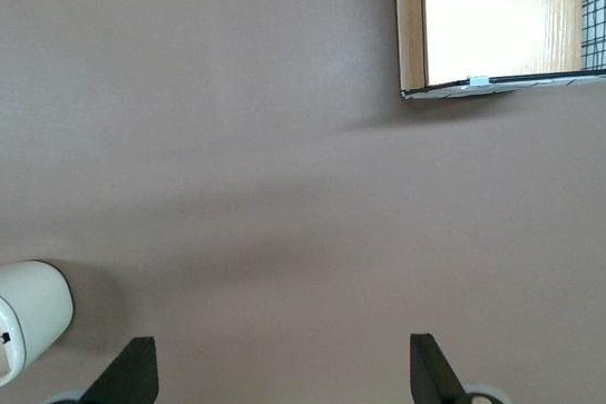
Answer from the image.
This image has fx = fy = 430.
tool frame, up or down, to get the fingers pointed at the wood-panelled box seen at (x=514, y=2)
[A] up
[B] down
A

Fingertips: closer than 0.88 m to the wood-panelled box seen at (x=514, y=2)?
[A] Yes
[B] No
A

